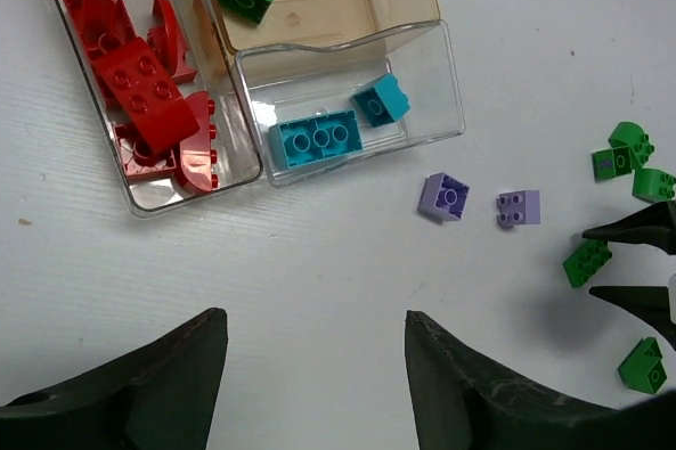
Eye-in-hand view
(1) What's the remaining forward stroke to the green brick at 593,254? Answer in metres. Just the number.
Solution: 0.240
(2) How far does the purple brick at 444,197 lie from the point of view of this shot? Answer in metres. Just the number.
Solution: 0.381
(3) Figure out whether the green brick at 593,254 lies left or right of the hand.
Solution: right
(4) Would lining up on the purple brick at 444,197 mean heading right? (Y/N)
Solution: Y
